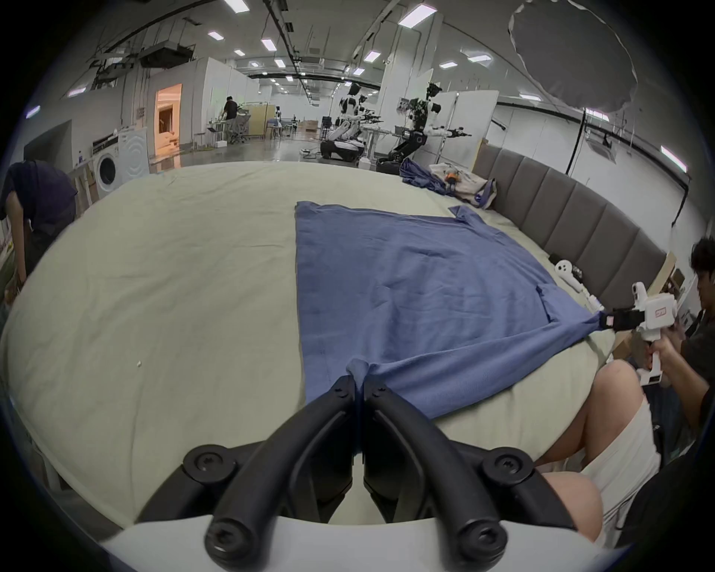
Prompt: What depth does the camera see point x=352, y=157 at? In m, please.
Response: 3.508 m.

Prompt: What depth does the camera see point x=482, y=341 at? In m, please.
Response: 0.229 m.

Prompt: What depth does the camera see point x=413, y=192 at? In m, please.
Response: 0.759 m.

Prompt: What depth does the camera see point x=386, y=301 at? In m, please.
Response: 0.251 m.

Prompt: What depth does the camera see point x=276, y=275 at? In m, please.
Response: 0.256 m.

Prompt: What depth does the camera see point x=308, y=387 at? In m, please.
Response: 0.160 m.

